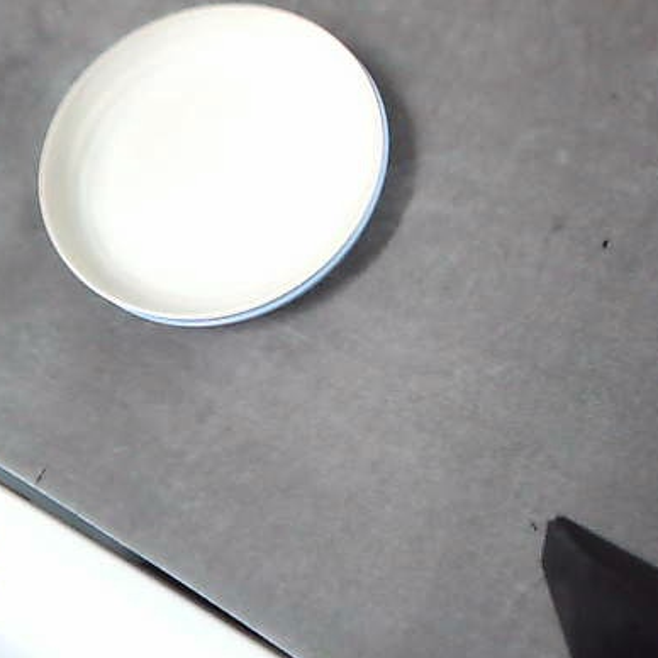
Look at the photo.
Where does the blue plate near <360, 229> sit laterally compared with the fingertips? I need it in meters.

right by 0.051

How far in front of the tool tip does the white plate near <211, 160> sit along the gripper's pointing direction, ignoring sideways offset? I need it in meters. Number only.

0.371

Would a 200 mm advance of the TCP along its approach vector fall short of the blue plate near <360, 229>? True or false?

True

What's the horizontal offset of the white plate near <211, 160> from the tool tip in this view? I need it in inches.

left by 1.2

